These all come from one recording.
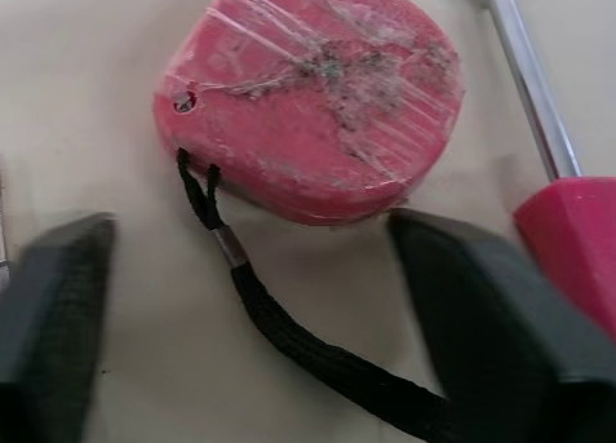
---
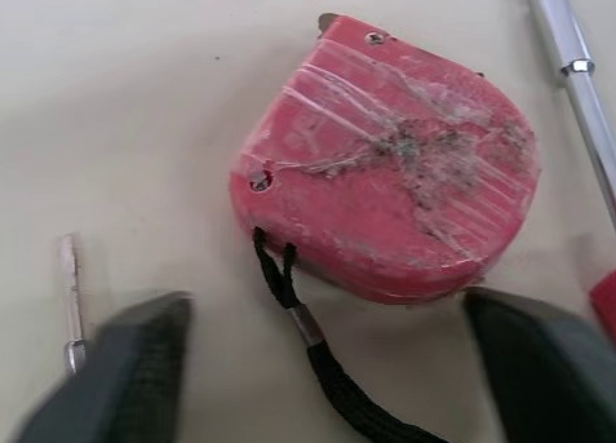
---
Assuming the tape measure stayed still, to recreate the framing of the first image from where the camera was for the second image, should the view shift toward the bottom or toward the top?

Toward the bottom.

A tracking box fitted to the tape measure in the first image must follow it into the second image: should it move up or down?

Down.

